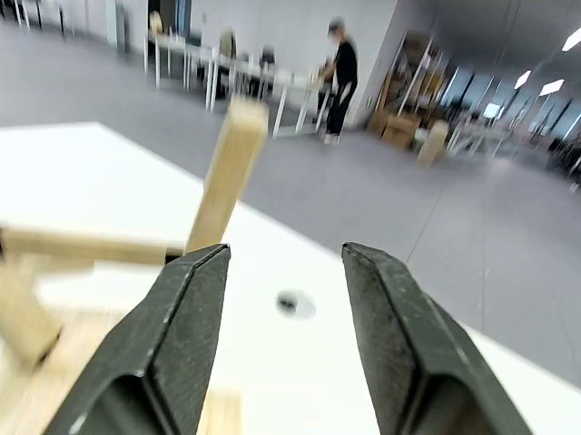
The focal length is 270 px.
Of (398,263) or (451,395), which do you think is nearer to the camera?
(451,395)

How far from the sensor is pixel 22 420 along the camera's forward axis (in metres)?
0.183

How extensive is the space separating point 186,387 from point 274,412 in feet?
0.742

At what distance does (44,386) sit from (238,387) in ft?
0.496

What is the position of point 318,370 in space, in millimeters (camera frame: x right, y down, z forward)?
(33, 147, 299)

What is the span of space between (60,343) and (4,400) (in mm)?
52

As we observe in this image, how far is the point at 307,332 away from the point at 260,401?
10.1 cm

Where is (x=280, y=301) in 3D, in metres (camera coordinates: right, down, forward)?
(-0.010, 0.089, 0.369)

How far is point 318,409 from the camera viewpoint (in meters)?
0.264

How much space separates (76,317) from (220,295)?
0.803ft

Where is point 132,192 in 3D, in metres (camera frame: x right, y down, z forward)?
(-0.277, -0.076, 0.497)

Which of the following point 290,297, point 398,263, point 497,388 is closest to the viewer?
point 497,388

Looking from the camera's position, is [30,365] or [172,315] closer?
[172,315]

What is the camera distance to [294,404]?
26.2 centimetres

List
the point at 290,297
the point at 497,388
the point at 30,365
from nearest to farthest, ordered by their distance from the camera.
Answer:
the point at 497,388 → the point at 30,365 → the point at 290,297

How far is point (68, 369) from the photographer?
21.9 cm

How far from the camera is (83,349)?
0.235 metres

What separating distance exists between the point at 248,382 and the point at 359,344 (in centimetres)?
22.4

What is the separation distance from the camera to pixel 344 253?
9.7 centimetres

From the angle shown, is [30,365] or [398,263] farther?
[30,365]

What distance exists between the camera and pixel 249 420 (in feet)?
0.790

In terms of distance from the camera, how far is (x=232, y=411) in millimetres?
222

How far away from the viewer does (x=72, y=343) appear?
0.236m
